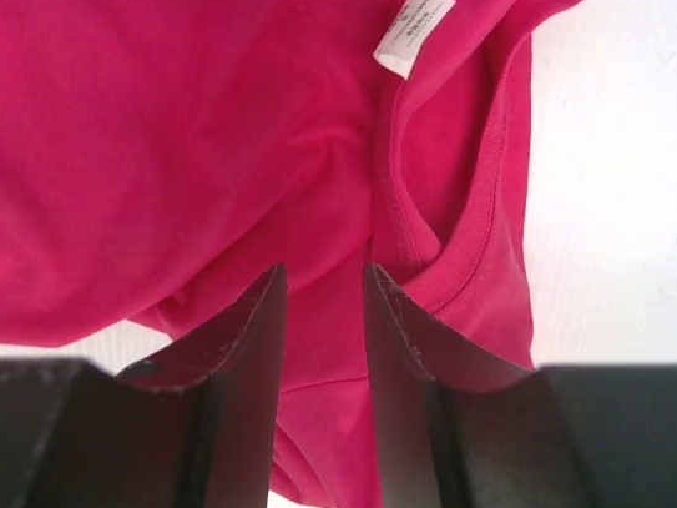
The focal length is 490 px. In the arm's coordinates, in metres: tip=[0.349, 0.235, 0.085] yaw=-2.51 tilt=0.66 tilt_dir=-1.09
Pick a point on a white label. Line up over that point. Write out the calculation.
White label: pixel (428, 5)
Spot straight below the gripper: (310, 230)
Gap right in the picture ≈ 0.037 m
Gap up in the picture ≈ 0.082 m
Picture right, in the arm's axes = (cos(yaw), sin(yaw)) = (cos(-2.51), sin(-2.51)) = (-0.807, -0.590)
Picture up, in the arm's axes = (-sin(yaw), cos(yaw)) = (0.590, -0.807)
Move = gap right × picture right + gap up × picture up = 0.037 × (-0.807, -0.590) + 0.082 × (0.590, -0.807) = (0.019, -0.088) m
Target = tip + move = (0.349, 0.235) + (0.019, -0.088) = (0.368, 0.147) m
Length of the move = √(0.019² + (-0.088)²) = 0.090 m
Lined up to begin with (within 0.02 m)? 0.090 ≥ 0.02, so no
